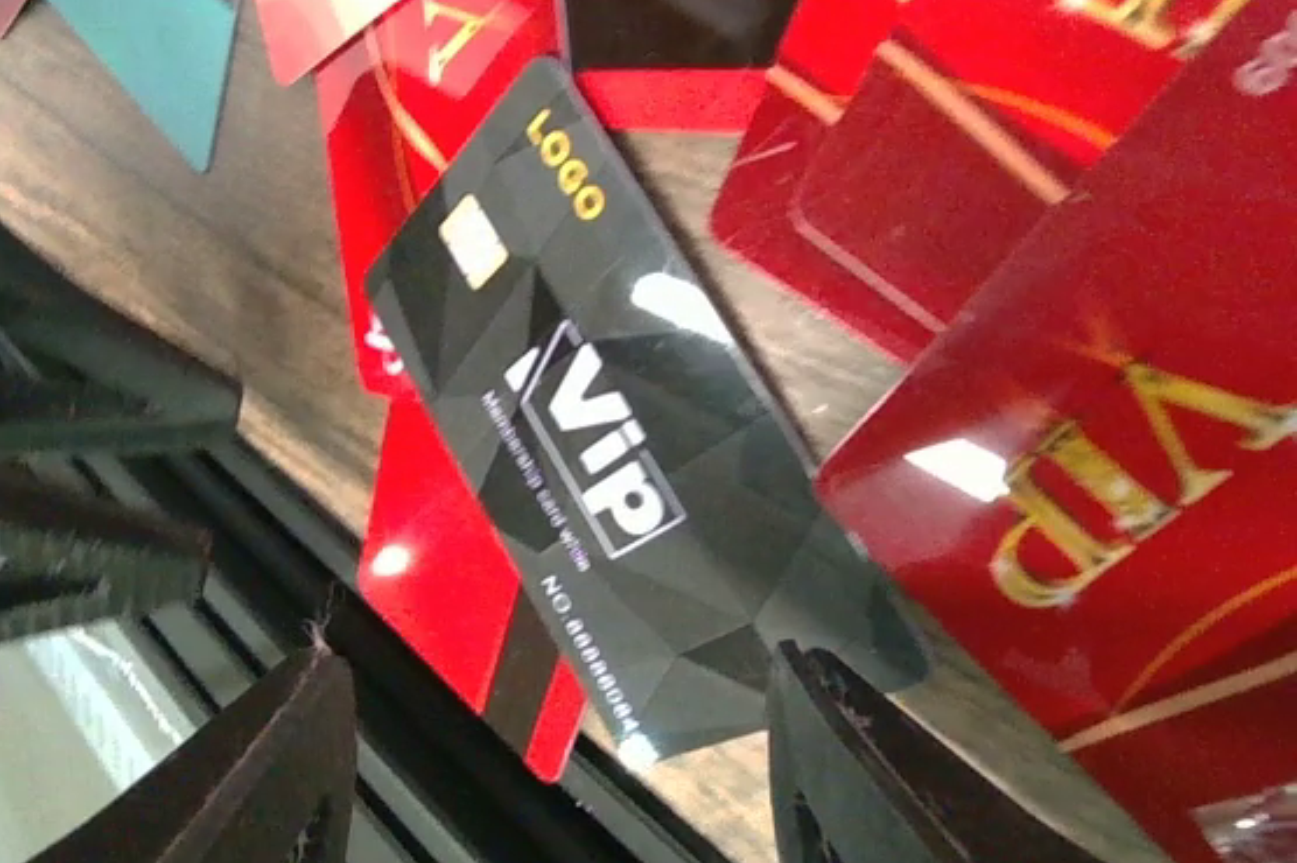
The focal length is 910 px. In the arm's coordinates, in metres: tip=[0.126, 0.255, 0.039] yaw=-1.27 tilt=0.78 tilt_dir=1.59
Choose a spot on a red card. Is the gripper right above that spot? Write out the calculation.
Red card: at (439, 574)
Spot straight below the gripper: (713, 609)
Error right in the image ≈ -0.055 m
Error up in the image ≈ -0.014 m (as if seen from straight overhead; perspective puts the point's pixel above the landing spot)
Image right, in the arm's axes = (cos(yaw), sin(yaw)) = (cos(-1.27), sin(-1.27)) = (0.296, -0.955)
Image up, in the arm's axes = (-sin(yaw), cos(yaw)) = (0.955, 0.296)
Move = error right · image right + error up · image up = -0.055 · (0.296, -0.955) + (-0.014) · (0.955, 0.296) = (-0.030, 0.048) m
Goal = tip + move = (0.126, 0.255) + (-0.030, 0.048) = (0.096, 0.303) m
Distance to move = √((-0.030)² + 0.048²) = 0.057 m
Lined up (within 0.02 m)? 0.057 ≥ 0.02, so no
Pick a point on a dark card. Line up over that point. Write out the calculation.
Dark card: at (626, 451)
Spot straight below the gripper: (713, 609)
Error right in the image ≈ -0.013 m
Error up in the image ≈ 0.018 m
Image right, in the arm's axes = (cos(yaw), sin(yaw)) = (cos(-1.27), sin(-1.27)) = (0.296, -0.955)
Image up, in the arm's axes = (-sin(yaw), cos(yaw)) = (0.955, 0.296)
Move = error right · image right + error up · image up = -0.013 · (0.296, -0.955) + 0.018 · (0.955, 0.296) = (0.013, 0.018) m
Goal = tip + move = (0.126, 0.255) + (0.013, 0.018) = (0.139, 0.273) m
Distance to move = √(0.013² + 0.018²) = 0.022 m
Already lined up (within 0.02 m)? 0.022 ≥ 0.02, so no
